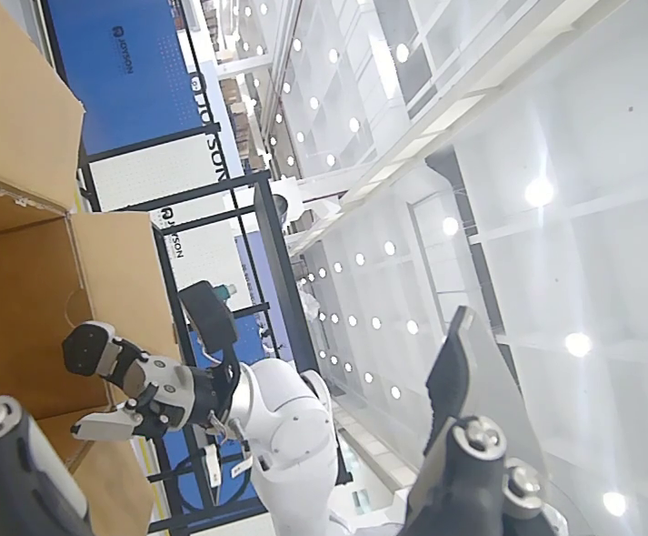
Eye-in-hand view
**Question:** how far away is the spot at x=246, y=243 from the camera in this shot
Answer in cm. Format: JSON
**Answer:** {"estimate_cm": 326.0}

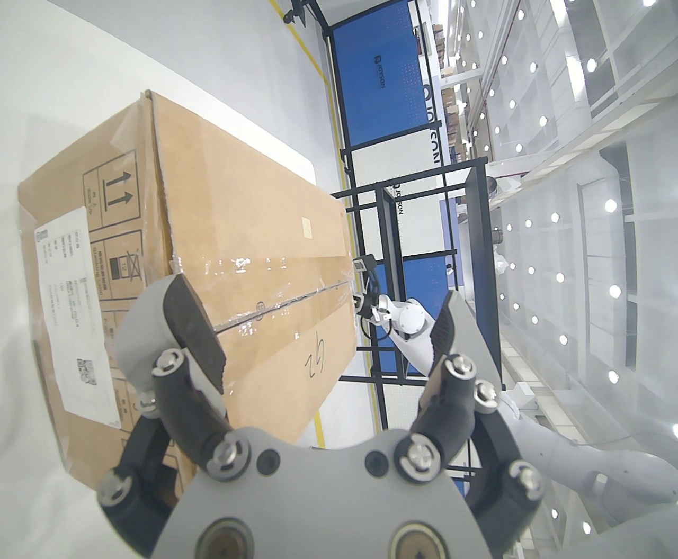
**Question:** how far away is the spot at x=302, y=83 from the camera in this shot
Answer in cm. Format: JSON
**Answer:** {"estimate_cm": 218.6}

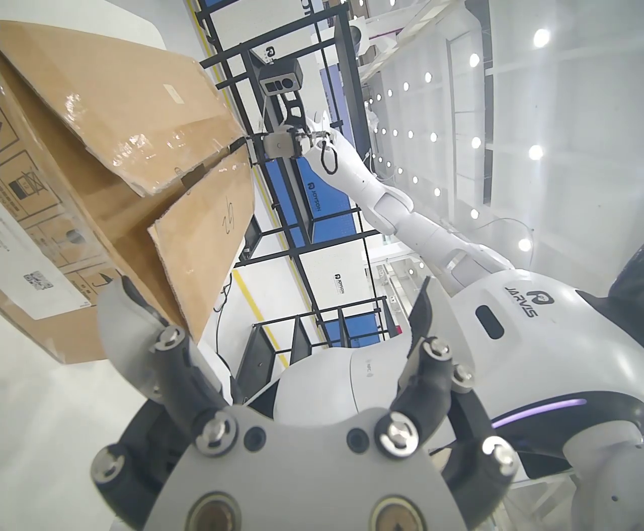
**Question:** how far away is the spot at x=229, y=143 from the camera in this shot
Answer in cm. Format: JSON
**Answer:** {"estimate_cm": 30.8}

